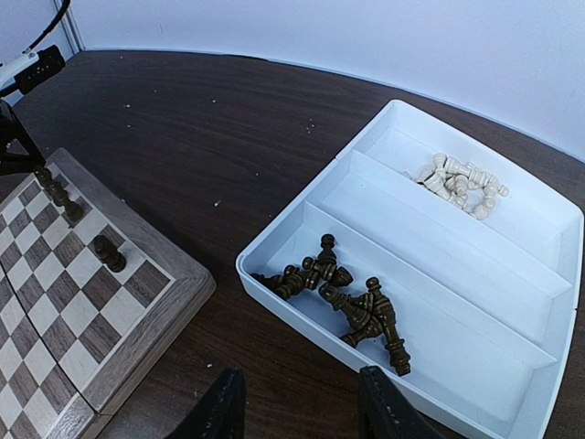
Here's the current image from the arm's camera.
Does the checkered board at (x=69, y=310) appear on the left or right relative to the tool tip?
left
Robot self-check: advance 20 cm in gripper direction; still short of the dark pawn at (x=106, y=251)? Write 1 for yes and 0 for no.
0
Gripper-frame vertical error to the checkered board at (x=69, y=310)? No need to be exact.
6 cm down
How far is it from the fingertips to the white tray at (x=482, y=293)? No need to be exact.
22 cm
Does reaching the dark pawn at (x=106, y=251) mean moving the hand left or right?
left
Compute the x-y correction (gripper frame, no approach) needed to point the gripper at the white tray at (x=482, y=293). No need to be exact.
17 cm right and 7 cm down
